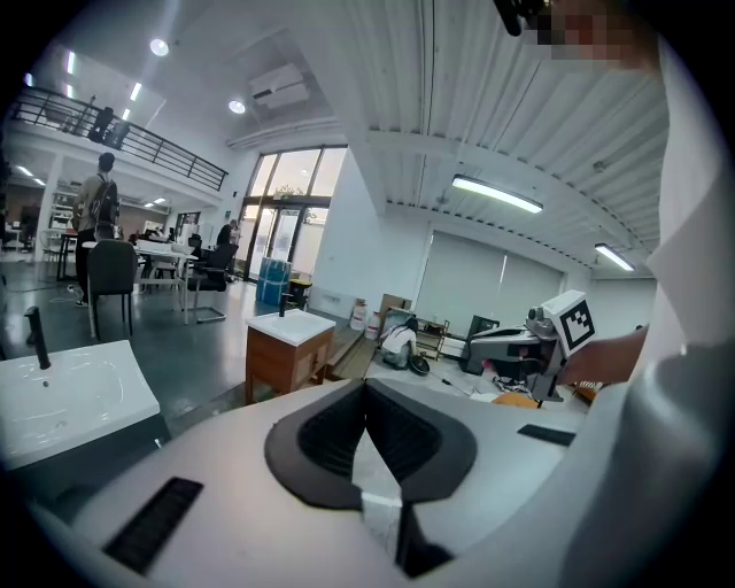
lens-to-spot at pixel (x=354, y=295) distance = 362 cm
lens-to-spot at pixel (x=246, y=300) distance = 290 cm
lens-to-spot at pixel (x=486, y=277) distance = 320 cm
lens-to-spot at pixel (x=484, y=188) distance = 153 cm
